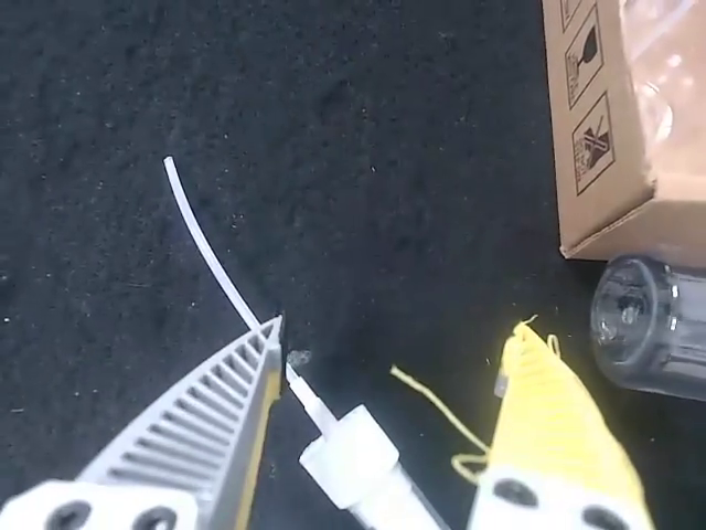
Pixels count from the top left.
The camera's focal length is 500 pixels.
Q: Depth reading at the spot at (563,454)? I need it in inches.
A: 3.4 inches
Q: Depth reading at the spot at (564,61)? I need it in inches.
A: 7.0 inches
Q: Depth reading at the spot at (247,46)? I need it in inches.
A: 7.8 inches
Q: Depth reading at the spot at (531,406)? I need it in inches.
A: 3.9 inches
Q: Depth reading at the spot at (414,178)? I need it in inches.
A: 7.1 inches
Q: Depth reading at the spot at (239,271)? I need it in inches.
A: 6.6 inches
